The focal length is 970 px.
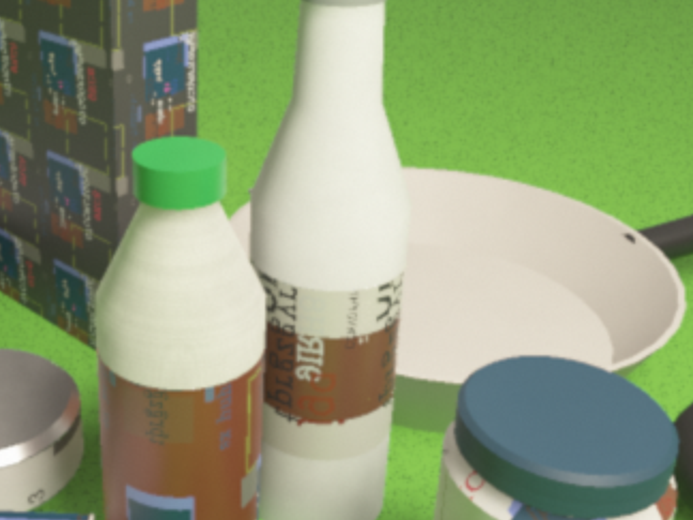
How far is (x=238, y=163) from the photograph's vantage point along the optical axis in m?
0.75

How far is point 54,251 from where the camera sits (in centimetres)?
49.9

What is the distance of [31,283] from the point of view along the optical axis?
525 mm

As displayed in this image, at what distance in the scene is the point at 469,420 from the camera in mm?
295

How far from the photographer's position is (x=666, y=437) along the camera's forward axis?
0.29 meters

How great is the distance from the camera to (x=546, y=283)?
603mm

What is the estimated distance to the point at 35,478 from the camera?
390 mm
